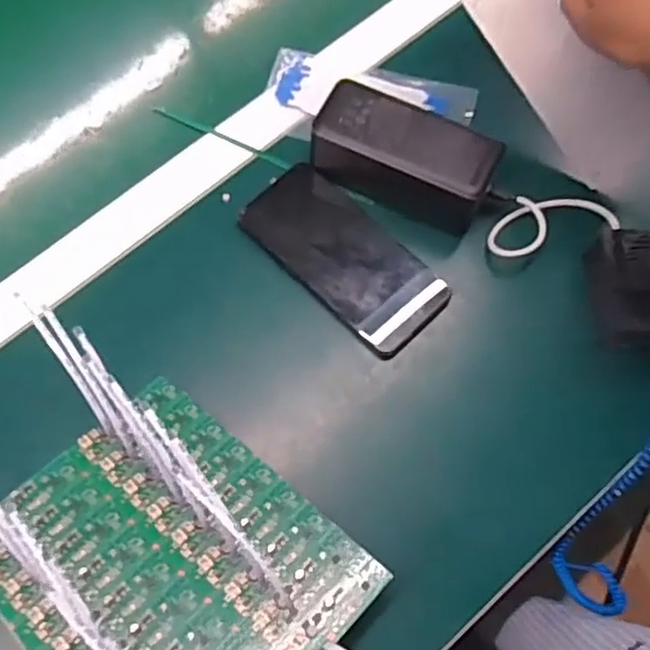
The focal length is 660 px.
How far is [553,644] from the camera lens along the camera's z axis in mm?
433

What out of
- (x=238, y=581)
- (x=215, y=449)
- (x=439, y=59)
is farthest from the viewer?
(x=439, y=59)

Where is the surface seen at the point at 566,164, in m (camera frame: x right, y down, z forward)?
(0.177, -0.117, 0.522)

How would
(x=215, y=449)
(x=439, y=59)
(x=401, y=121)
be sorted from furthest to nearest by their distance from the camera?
1. (x=439, y=59)
2. (x=401, y=121)
3. (x=215, y=449)

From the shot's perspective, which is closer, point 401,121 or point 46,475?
point 46,475

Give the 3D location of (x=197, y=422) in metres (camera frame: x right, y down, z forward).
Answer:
(-0.084, 0.064, 0.424)

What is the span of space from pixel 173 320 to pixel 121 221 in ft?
0.27

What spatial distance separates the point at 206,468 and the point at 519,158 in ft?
1.09

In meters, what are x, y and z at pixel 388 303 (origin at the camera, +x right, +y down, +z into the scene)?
(0.043, -0.014, 0.475)

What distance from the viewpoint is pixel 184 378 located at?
1.619 ft

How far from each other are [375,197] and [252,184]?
0.09 meters

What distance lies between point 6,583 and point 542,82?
0.49m

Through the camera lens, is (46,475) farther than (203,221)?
No

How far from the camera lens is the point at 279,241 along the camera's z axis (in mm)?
487

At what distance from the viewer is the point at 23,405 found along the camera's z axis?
54.3 cm

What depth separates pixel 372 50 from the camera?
0.56m

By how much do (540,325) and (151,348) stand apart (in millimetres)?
285

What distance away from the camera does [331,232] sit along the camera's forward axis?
49.1 cm

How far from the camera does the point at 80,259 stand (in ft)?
1.49

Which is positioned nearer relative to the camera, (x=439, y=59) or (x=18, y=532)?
(x=18, y=532)

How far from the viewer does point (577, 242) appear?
19.42 inches

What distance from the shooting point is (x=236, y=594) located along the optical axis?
35.9cm

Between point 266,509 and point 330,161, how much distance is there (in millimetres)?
265
